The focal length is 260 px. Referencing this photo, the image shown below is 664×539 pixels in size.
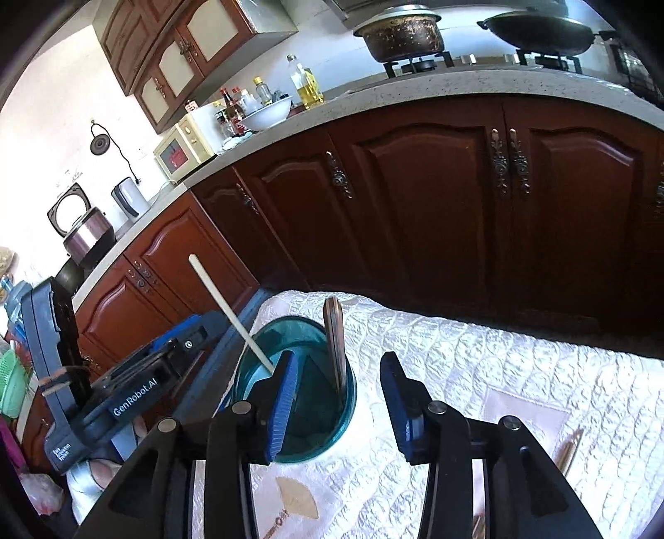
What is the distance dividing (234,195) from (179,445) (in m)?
0.973

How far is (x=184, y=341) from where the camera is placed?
15.2cm

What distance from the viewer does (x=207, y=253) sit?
111.0 centimetres

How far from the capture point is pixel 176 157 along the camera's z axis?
1.081 meters

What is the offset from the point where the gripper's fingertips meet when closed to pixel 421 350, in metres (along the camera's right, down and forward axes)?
(0.093, 0.024, 0.134)

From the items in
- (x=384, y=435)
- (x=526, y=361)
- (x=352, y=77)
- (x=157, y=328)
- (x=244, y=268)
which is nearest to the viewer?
(x=526, y=361)

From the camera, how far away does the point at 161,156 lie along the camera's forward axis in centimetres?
110.5

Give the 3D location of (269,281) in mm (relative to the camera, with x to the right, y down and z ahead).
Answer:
(-346, -70, 1327)

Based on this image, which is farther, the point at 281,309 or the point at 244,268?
the point at 244,268

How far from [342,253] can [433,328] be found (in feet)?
2.093

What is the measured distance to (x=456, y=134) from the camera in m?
0.402

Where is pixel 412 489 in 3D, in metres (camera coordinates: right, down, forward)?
(0.081, 0.200, 0.199)

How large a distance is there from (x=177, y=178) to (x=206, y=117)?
0.460m

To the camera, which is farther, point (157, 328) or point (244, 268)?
point (244, 268)

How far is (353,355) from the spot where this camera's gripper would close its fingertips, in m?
0.189

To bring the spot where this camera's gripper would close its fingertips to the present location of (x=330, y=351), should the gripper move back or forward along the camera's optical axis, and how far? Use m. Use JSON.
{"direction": "forward", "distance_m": 0.024}

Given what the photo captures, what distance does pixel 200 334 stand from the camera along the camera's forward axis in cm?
16.5

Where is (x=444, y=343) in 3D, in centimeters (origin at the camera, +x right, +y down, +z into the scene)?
(11.6, 5.1, 25.0)

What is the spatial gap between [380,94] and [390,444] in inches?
22.90

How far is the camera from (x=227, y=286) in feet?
4.077

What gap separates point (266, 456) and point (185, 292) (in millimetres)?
1193

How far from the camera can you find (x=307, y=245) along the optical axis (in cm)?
92.7

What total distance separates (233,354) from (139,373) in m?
1.228

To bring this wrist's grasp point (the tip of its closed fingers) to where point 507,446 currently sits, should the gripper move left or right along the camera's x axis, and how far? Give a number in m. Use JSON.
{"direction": "right", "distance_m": 0.053}

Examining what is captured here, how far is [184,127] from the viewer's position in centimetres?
90.2

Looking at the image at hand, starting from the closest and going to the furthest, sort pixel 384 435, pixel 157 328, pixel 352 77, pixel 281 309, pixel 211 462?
pixel 211 462
pixel 384 435
pixel 281 309
pixel 352 77
pixel 157 328
